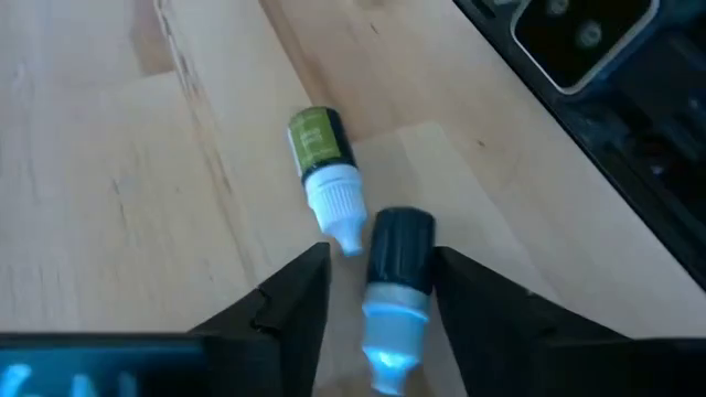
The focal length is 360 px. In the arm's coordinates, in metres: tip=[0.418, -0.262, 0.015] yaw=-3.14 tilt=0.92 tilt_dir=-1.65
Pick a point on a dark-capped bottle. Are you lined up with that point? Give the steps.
Dark-capped bottle: pixel (398, 288)
Going straight down, the gripper lands at: (388, 263)
Gap right in the picture ≈ 0.001 m
Gap up in the picture ≈ -0.011 m
Picture right, in the arm's axes = (cos(yaw), sin(yaw)) = (cos(-3.14), sin(-3.14)) = (-1.000, -0.002)
Picture up, in the arm's axes = (-sin(yaw), cos(yaw)) = (0.002, -1.000)
Move = gap right · picture right + gap up · picture up = 0.001 · (-1.000, -0.002) + (-0.011) · (0.002, -1.000) = (-0.001, 0.011) m
New position = tip + move = (0.418, -0.262) + (-0.001, 0.011) = (0.417, -0.251) m
Distance to move = √((-0.001)² + 0.011²) = 0.011 m
Lined up (within 0.02 m)? 0.011 < 0.02, so yes
